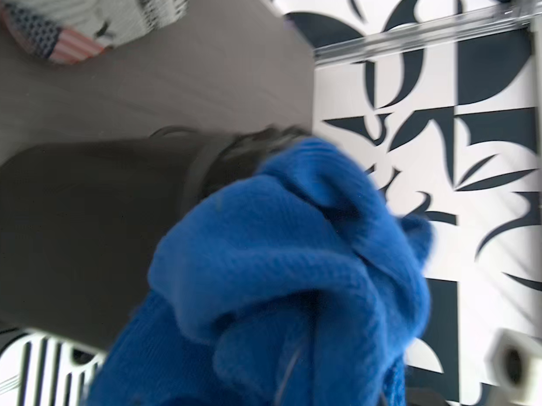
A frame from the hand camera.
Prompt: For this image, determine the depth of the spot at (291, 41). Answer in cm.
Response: Around 57.2 cm

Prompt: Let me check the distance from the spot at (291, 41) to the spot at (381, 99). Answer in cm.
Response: Around 23.0 cm

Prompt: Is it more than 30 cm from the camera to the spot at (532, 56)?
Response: Yes

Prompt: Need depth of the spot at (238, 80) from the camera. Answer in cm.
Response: Around 44.3 cm

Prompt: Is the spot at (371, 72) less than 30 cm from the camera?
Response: No

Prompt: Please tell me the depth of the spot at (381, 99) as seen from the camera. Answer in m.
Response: Around 0.624 m

